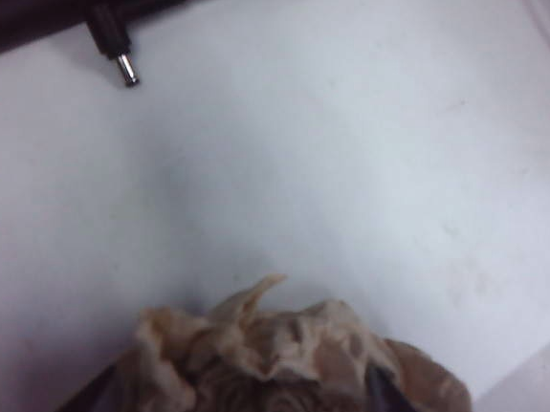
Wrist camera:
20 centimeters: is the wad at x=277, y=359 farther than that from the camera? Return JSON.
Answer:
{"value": false}
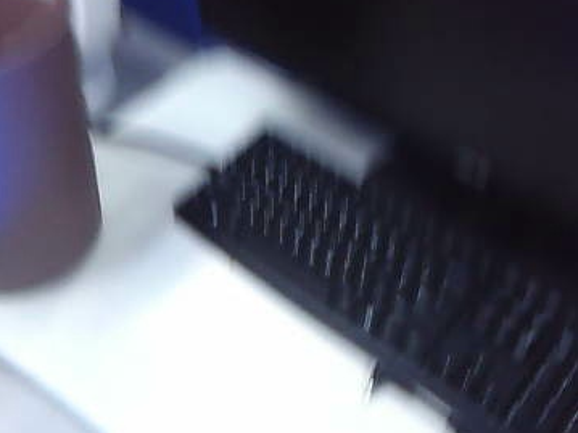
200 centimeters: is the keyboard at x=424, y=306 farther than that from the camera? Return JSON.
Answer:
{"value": false}
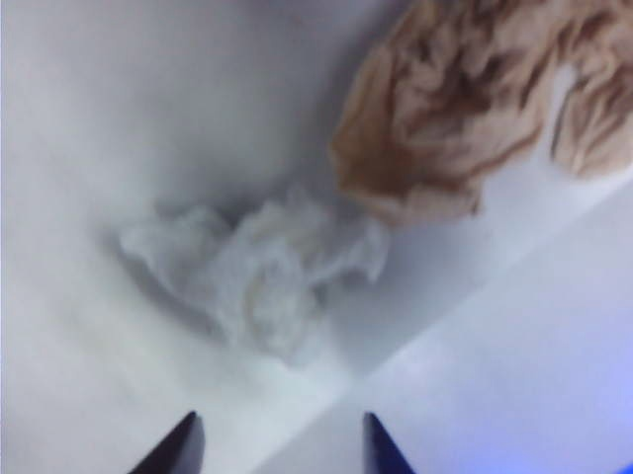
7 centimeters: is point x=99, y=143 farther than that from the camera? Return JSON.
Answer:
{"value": true}
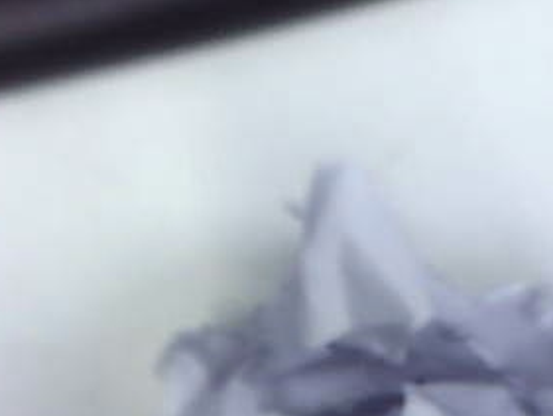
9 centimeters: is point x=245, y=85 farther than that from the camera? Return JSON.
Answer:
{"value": true}
